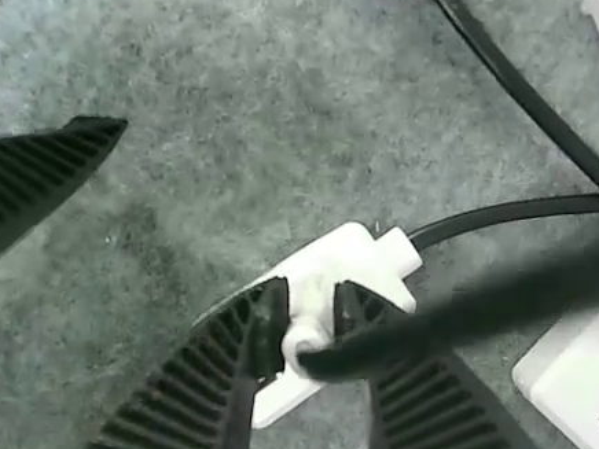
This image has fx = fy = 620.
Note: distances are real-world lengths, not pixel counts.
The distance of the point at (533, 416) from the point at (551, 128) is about 7 cm.
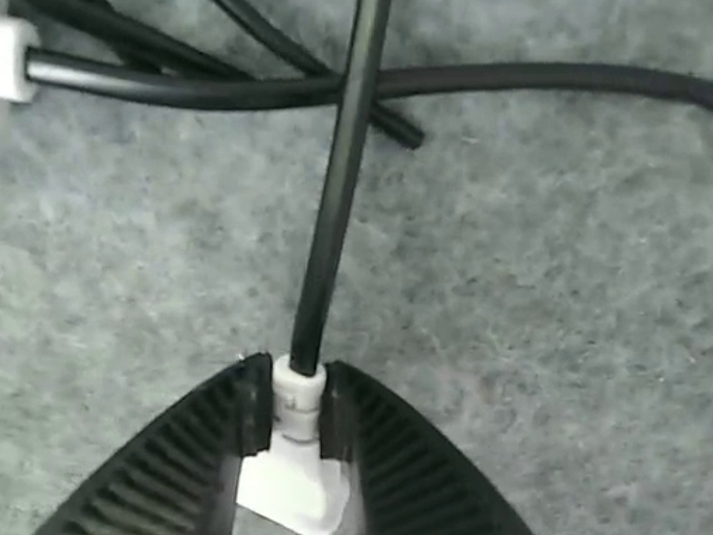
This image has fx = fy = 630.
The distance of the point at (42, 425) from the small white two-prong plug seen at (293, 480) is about 6 cm.
